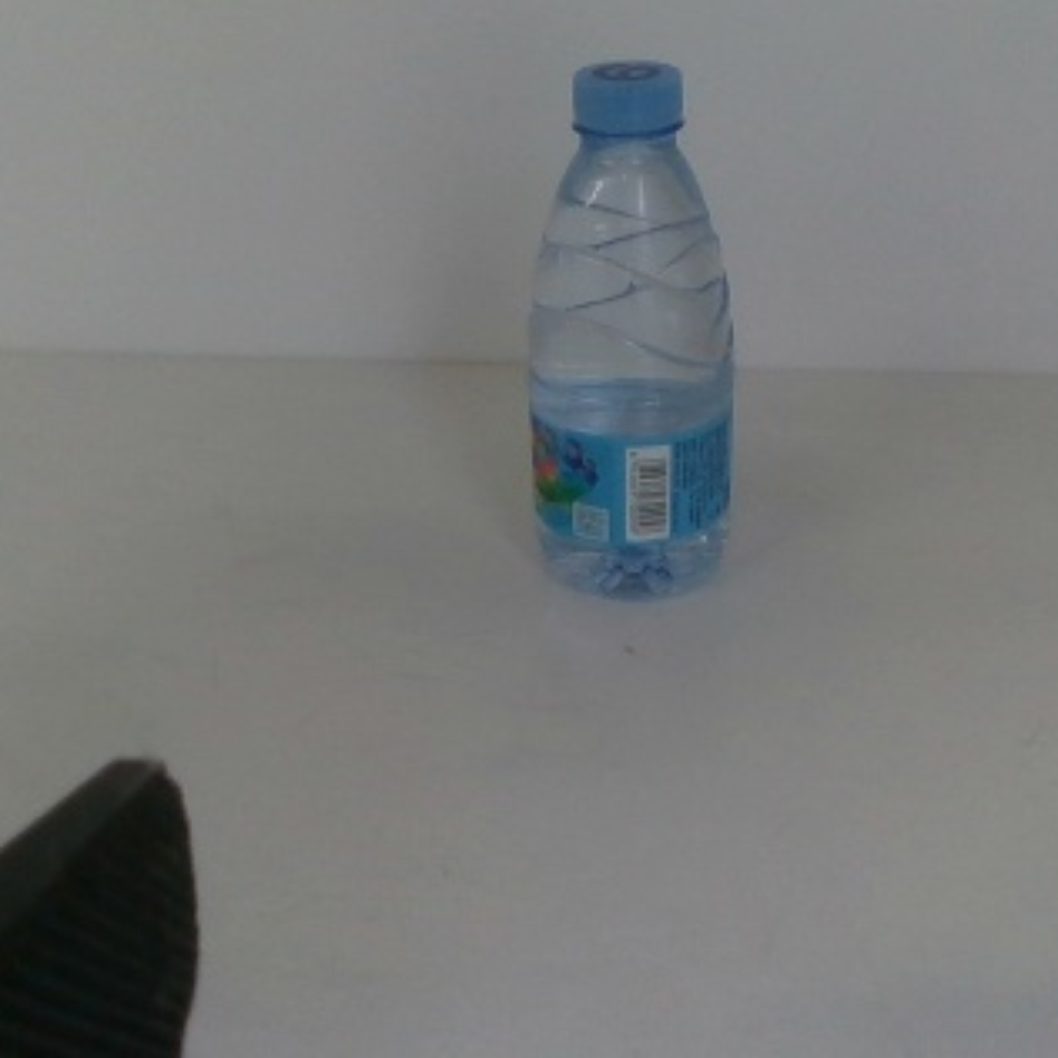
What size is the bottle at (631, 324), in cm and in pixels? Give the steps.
Actual span ≈ 16.8 cm
Endpoints: (631, 61), (631, 597)
Apparent span = 597 - 61 = 536 px
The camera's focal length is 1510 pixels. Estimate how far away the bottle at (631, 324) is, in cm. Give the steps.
Distance = focal length · actual span / apparent span = 1510 · 16.8 / 536 = 47.3 cm
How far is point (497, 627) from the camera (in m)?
0.484
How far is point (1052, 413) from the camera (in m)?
0.622
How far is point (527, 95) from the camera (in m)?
0.615
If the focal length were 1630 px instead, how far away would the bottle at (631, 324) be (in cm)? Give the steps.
Distance = focal length · actual span / apparent span = 1630 · 16.8 / 536 = 51.1 cm
